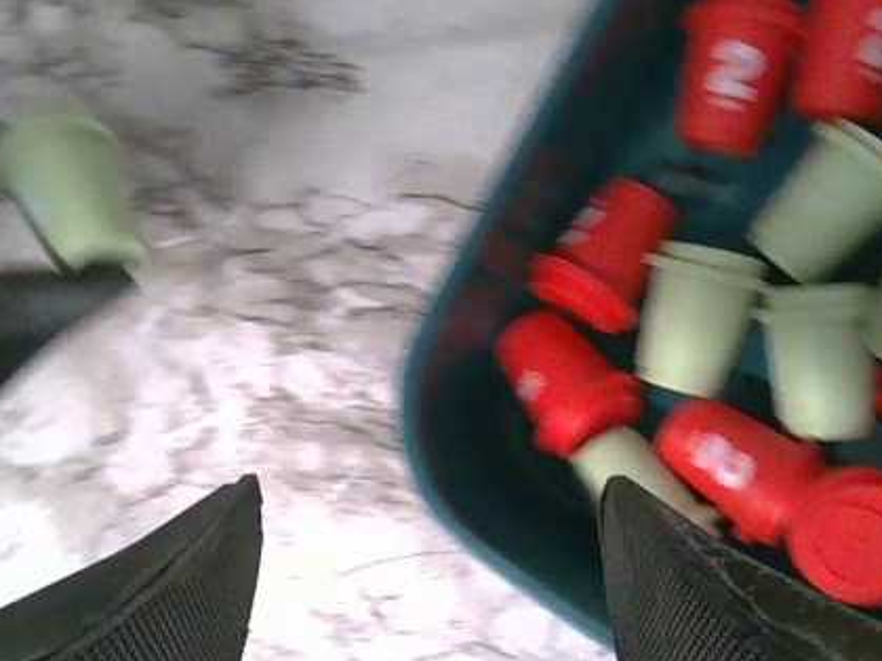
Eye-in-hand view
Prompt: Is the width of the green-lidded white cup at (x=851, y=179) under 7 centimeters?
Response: Yes.

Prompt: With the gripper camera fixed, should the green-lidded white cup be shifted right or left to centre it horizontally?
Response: Left.

